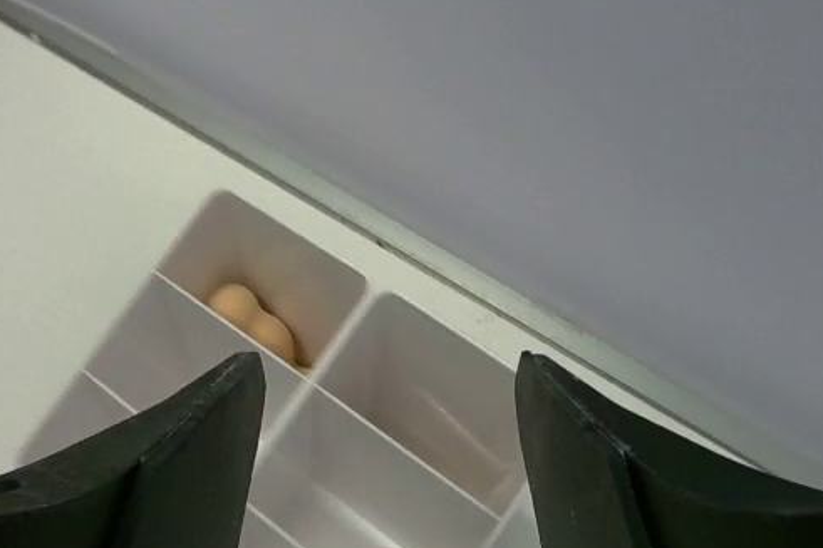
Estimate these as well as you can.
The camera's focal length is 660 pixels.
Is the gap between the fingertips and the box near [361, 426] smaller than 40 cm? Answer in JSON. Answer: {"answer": true}
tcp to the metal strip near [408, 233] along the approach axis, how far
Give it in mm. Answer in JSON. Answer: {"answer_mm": 280}
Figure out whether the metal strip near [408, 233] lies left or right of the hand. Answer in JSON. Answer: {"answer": "right"}
